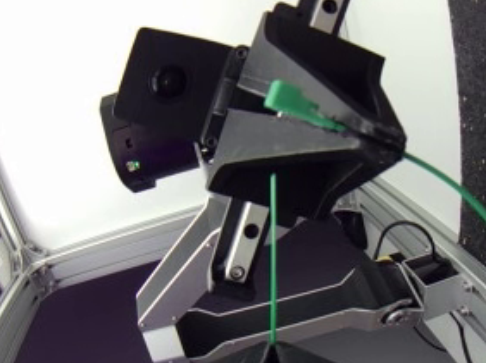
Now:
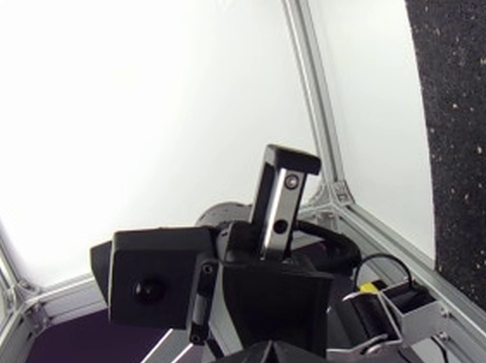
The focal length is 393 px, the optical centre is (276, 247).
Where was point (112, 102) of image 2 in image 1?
hidden
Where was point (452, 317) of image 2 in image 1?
[475, 291]
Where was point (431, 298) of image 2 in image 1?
[454, 271]
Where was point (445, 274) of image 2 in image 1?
[469, 247]
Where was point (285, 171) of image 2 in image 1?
moved
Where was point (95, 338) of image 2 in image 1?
[103, 302]
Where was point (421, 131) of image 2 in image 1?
[453, 100]
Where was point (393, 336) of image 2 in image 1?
[416, 304]
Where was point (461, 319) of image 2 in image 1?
[484, 293]
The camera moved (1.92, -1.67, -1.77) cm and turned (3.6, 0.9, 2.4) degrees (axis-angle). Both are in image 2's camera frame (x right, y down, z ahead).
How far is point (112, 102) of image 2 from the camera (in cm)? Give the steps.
Same point in image 1: hidden, so can't triangulate
Depth by eye ~ 67.7 cm
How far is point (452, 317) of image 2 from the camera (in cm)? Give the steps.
Same point in image 1: (475, 291)
Lens distortion: too large to triangulate
Depth by eye ~ 45.7 cm
